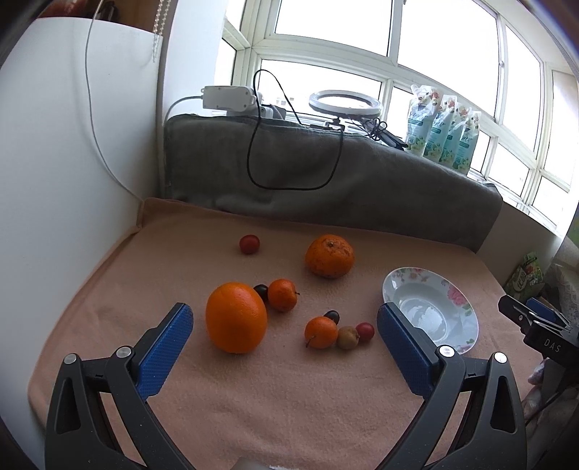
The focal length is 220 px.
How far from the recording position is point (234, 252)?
35.8 centimetres

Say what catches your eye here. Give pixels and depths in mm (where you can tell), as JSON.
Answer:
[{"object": "white wall", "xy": [54, 163]}, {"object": "small brown fruit", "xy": [347, 337], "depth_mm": 224}, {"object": "power strip", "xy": [226, 98], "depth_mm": 348}, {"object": "red cherry tomato", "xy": [249, 244], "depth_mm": 351}, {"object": "rough mandarin", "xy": [329, 256], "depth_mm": 310}]

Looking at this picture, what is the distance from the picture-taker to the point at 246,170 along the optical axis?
0.389 m

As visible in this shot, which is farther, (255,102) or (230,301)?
(255,102)

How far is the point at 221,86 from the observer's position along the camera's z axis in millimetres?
340

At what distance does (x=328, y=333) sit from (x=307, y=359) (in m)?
0.037

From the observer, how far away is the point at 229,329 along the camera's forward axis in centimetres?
19.2

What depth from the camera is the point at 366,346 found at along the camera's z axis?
0.770 ft

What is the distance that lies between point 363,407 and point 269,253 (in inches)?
10.66

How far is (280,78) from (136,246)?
106.1 centimetres

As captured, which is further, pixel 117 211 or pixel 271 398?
pixel 117 211

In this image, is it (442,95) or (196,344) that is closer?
(196,344)

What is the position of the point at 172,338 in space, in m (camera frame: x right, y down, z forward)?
(-0.050, 0.044, 0.083)

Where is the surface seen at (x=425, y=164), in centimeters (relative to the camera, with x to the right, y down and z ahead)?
(28.0, -15.2, 36.4)

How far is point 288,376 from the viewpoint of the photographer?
0.196 m

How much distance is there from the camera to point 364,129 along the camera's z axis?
501 millimetres

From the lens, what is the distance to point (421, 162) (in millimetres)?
364

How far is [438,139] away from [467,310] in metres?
0.485
